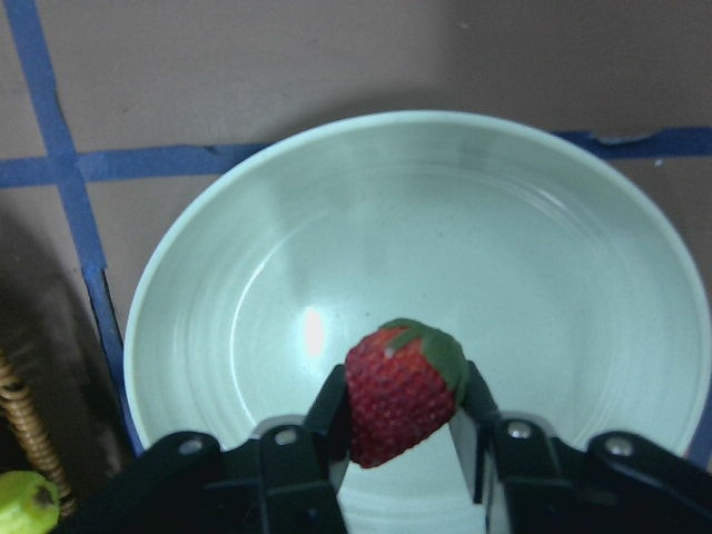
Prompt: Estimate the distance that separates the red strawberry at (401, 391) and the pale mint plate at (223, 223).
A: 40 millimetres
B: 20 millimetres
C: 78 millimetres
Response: C

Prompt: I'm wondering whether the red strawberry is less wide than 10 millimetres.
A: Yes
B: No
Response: B

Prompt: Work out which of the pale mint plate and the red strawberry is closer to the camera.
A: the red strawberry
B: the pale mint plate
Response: A

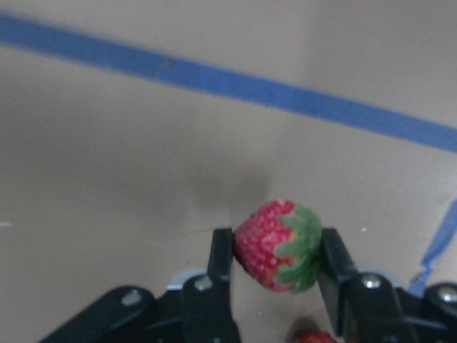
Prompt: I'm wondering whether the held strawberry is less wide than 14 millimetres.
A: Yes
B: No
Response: B

